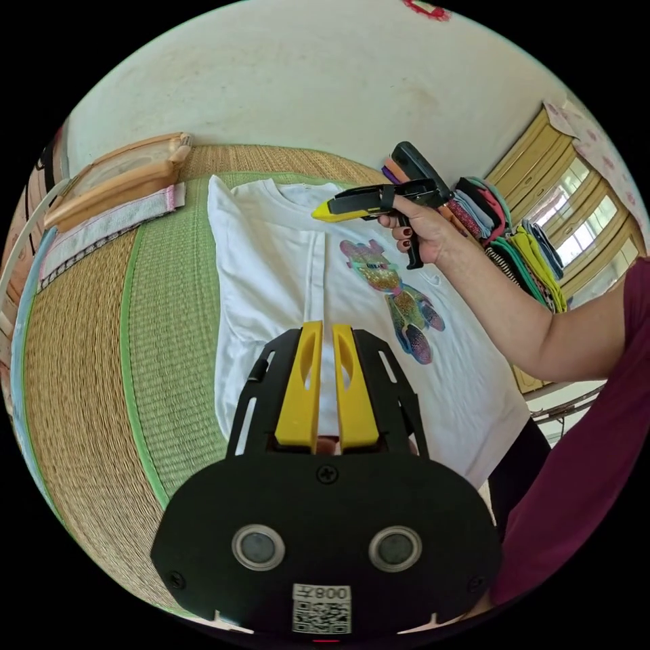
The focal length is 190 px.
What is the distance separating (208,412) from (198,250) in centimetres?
23.7

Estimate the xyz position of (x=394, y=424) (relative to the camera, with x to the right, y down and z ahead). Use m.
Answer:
(0.026, 0.035, 0.065)

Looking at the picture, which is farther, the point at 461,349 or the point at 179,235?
the point at 461,349

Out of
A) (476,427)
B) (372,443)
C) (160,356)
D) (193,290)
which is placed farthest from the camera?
(476,427)

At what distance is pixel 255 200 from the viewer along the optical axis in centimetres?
33.0

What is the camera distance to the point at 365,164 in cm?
75.5

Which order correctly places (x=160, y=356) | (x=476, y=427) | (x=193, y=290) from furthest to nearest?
1. (x=476, y=427)
2. (x=193, y=290)
3. (x=160, y=356)

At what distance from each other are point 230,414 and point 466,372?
439 millimetres

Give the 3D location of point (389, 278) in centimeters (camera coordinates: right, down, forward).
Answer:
(13.1, -11.0, 37.7)

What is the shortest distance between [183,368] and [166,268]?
0.516 feet

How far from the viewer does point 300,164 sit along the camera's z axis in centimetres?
49.6

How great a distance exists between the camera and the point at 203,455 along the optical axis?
0.146 m

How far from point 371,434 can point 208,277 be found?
0.276m

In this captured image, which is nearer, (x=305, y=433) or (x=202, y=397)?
(x=305, y=433)

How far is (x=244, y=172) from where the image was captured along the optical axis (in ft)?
1.220

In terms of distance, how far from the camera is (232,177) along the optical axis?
0.349m

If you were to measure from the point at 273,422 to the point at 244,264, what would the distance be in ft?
0.823

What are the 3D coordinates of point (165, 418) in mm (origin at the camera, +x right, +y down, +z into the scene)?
(-171, 93, 145)

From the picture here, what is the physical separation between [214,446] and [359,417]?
0.581 feet

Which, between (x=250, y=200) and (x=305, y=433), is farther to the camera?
(x=250, y=200)

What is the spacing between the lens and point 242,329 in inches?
8.45

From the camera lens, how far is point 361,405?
72 mm

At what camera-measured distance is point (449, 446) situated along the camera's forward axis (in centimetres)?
25.3
